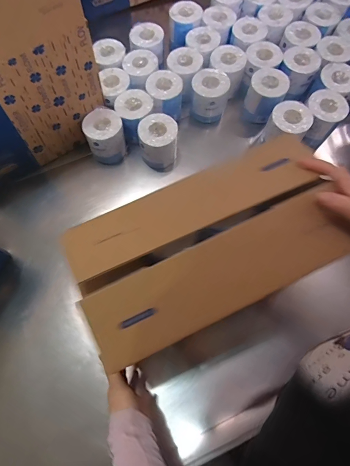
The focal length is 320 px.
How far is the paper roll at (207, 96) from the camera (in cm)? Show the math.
Endpoints: (208, 68), (208, 124)
Real size ≈ 16.3 cm
Size in the image = 124 - 68 = 56 px
Distance = focal length * real size / size in the image = 320 * 16.3 / 56 = 93.1 cm
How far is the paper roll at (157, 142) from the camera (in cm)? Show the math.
Endpoints: (158, 113), (158, 172)
Real size ≈ 15.9 cm
Size in the image = 172 - 113 = 59 px
Distance = focal length * real size / size in the image = 320 * 15.9 / 59 = 86.2 cm
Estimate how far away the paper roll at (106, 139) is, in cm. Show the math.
Endpoints: (104, 107), (104, 164)
Real size ≈ 15.5 cm
Size in the image = 164 - 107 = 57 px
Distance = focal length * real size / size in the image = 320 * 15.5 / 57 = 87.0 cm
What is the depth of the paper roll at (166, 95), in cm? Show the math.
Endpoints: (165, 69), (165, 114)
Real size ≈ 12.5 cm
Size in the image = 114 - 69 = 45 px
Distance = focal length * real size / size in the image = 320 * 12.5 / 45 = 88.9 cm
